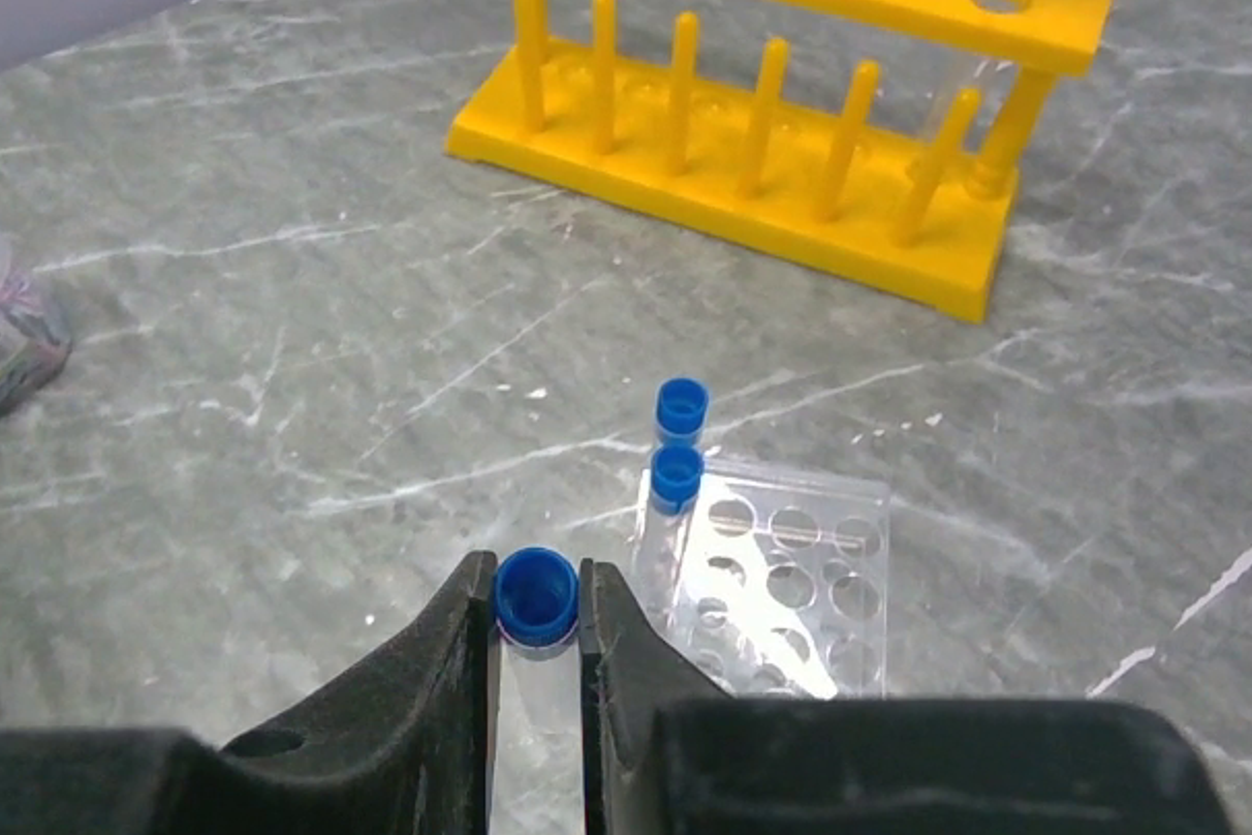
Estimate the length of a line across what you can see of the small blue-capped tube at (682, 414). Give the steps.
Actual size: about 1.7 cm
Edges: (682, 377), (682, 443)
Size in the image = 443 - 377 = 66 px
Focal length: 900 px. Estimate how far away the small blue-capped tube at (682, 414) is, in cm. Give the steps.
Depth = focal length * actual size / size in the image = 900 * 1.7 / 66 = 23.2 cm
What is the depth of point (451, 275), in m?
0.362
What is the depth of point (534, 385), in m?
0.335
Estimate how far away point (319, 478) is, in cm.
31.7
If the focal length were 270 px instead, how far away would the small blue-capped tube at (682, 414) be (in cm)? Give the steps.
Depth = focal length * actual size / size in the image = 270 * 1.7 / 66 = 7.0 cm
